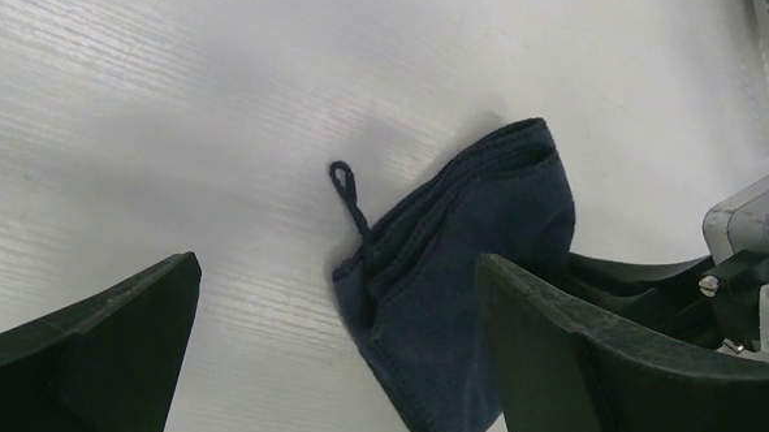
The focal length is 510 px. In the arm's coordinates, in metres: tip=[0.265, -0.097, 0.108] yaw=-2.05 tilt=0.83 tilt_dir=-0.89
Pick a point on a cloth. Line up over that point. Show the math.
Cloth: pixel (501, 198)
Spot straight below the gripper: (258, 215)
Error right in the image ≈ 0.129 m
Error up in the image ≈ 0.003 m
Image right, in the arm's axes = (cos(yaw), sin(yaw)) = (cos(-2.05), sin(-2.05)) = (-0.461, -0.887)
Image up, in the arm's axes = (-sin(yaw), cos(yaw)) = (0.887, -0.461)
Move = error right · image right + error up · image up = 0.129 · (-0.461, -0.887) + 0.003 · (0.887, -0.461) = (-0.057, -0.116) m
Goal = tip + move = (0.265, -0.097) + (-0.057, -0.116) = (0.208, -0.213) m
Length of the move = √((-0.057)² + (-0.116)²) = 0.129 m
Lined up before the move (within 0.02 m)? 0.129 ≥ 0.02, so no
